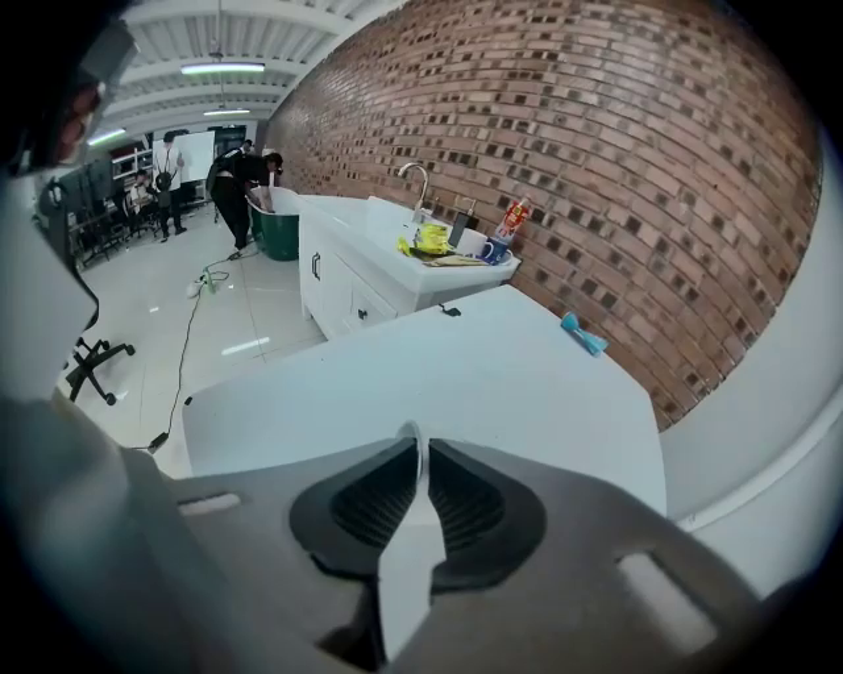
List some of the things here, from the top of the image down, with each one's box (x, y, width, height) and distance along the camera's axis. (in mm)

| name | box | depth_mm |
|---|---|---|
| green trash bin | [250, 187, 49, 74] | 1564 |
| red bottle | [493, 196, 38, 50] | 523 |
| blue mug | [481, 238, 27, 28] | 601 |
| light blue brush | [561, 312, 48, 45] | 429 |

